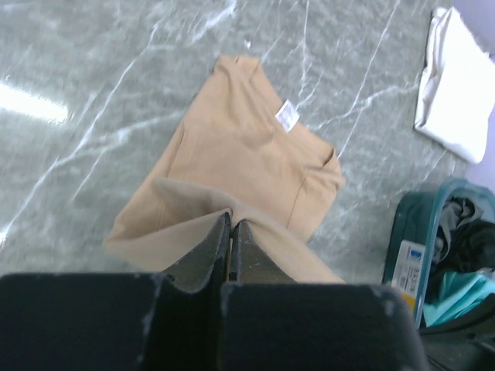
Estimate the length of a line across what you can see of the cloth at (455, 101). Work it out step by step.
True size ≈ 22.4 cm
Edges: (447, 148), (468, 29)
Apparent size = √((468 − 447)² + (148 − 29)²) = 121 px
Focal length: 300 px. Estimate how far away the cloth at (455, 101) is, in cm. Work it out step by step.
Distance = focal length × true size / apparent size = 300 × 22.4 / 121 = 55.5 cm
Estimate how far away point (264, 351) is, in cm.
2.9
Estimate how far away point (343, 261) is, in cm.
48.3
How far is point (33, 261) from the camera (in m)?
0.270
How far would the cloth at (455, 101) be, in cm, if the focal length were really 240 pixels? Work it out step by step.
Distance = focal length × true size / apparent size = 240 × 22.4 / 121 = 44.4 cm
